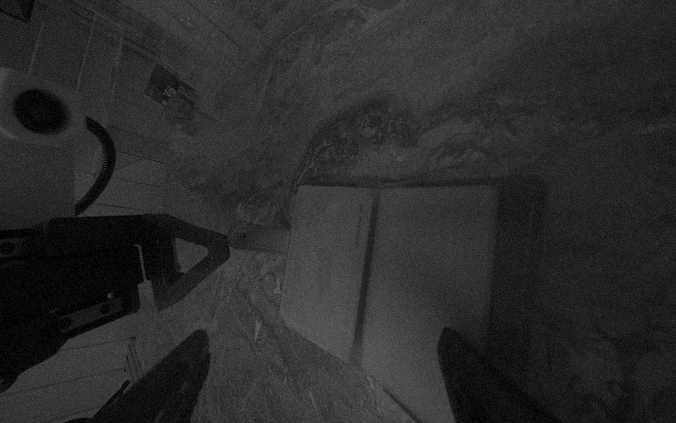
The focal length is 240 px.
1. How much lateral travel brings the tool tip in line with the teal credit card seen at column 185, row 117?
Best guess: 18.8 cm left.
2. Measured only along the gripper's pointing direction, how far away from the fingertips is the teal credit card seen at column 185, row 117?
About 29.2 cm.
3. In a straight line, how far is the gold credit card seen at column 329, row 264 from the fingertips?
Roughly 6.1 cm.
